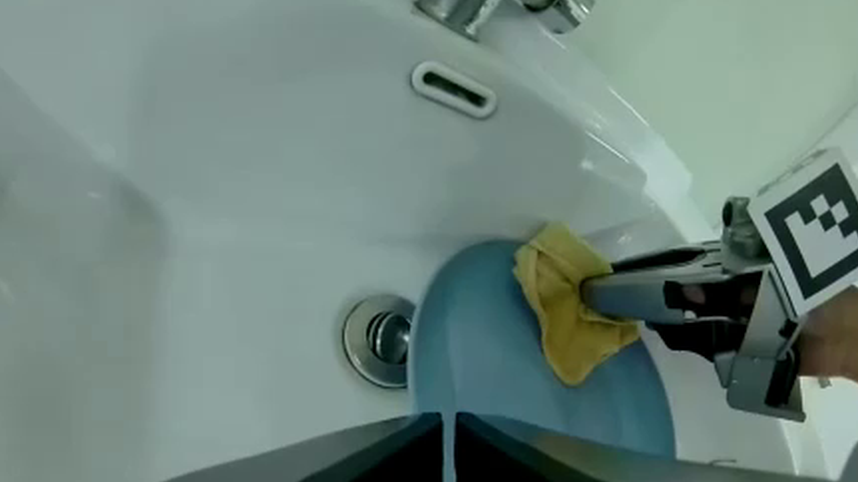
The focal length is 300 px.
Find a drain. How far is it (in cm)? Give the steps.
Position in the image: (377, 325)
Endpoints: (371, 381), (381, 296)
Size in pixels = sqrt((381 - 371)**2 + (381 - 296)**2) = 86 px
Real size ~ 5.4 cm
Depth = focal length * real size / size in pixels = 300 * 5.4 / 86 = 18.8 cm
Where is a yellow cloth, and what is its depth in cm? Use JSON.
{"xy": [550, 269], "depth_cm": 23.1}
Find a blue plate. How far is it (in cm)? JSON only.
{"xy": [474, 355], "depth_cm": 20.0}
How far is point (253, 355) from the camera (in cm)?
13.4
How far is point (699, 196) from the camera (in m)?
0.595
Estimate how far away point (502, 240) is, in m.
0.241
